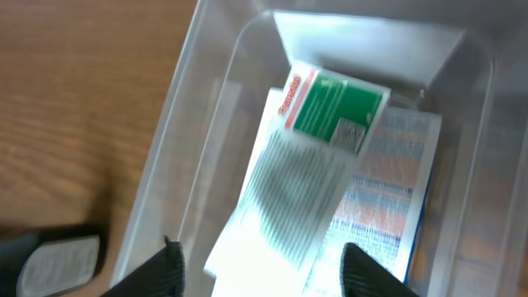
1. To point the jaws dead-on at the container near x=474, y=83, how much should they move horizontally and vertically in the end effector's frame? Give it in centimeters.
Right by 13.2 cm / up by 4.0 cm.
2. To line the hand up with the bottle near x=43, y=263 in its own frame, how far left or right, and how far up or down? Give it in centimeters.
Left by 14.3 cm / down by 6.8 cm.
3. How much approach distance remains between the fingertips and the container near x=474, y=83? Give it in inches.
About 4.4 in.
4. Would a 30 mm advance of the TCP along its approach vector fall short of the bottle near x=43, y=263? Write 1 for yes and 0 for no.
1
